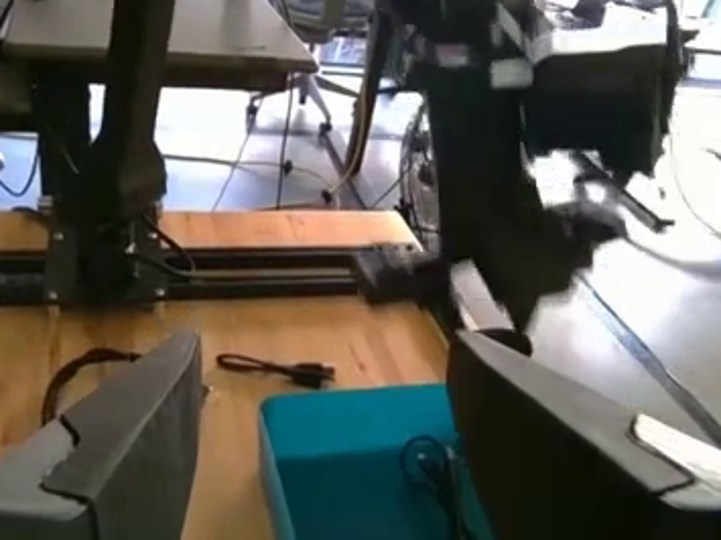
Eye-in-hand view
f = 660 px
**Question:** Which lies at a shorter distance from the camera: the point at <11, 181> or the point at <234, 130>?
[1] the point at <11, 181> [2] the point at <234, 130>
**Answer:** [1] the point at <11, 181>

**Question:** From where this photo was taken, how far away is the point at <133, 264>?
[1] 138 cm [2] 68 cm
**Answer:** [2] 68 cm

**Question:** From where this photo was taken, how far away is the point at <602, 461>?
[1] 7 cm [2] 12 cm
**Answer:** [1] 7 cm

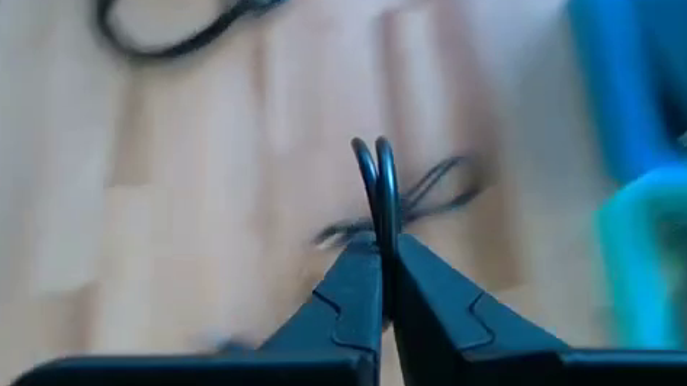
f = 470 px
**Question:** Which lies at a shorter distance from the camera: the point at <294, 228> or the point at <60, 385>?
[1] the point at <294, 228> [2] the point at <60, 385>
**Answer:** [2] the point at <60, 385>

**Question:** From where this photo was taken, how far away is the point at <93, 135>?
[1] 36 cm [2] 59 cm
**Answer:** [1] 36 cm

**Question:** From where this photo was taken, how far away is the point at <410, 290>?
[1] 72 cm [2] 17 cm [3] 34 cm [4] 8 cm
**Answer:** [4] 8 cm

